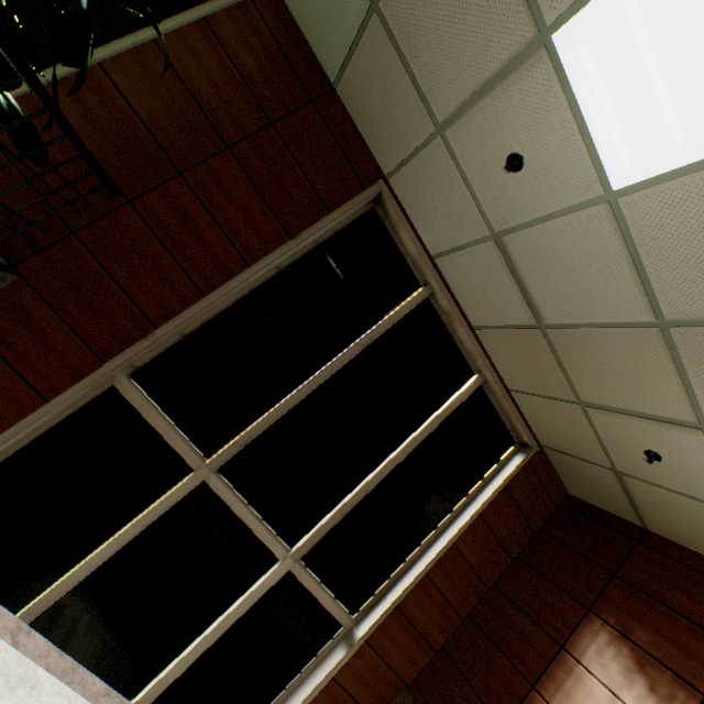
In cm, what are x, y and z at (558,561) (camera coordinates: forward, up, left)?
(447, -266, -262)

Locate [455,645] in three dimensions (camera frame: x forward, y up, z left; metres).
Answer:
(4.36, -3.63, -1.29)

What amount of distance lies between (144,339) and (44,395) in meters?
0.86

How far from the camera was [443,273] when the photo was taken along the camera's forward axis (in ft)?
13.4

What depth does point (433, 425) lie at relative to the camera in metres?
4.38

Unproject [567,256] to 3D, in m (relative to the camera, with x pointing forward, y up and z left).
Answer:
(2.74, 0.74, -1.67)

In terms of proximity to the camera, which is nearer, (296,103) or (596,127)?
(596,127)

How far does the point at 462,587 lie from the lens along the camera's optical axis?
14.8 feet

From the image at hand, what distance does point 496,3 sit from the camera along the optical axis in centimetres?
206

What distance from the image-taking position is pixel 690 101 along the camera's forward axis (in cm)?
171

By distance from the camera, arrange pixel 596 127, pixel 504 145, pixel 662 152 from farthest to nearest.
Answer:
1. pixel 504 145
2. pixel 596 127
3. pixel 662 152

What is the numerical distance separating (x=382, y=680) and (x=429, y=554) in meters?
1.51

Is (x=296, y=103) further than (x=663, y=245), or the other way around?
(x=296, y=103)

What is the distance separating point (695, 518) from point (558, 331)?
2.32 metres

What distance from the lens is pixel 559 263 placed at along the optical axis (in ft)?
9.29

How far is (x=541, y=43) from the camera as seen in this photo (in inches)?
79.7

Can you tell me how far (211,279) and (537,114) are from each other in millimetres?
2824

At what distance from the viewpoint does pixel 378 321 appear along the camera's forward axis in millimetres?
4098

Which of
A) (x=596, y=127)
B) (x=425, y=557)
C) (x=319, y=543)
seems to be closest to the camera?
(x=596, y=127)

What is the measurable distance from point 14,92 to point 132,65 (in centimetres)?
89

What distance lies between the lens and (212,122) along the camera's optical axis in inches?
126

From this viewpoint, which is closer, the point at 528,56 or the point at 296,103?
the point at 528,56

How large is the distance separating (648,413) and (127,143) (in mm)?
5052
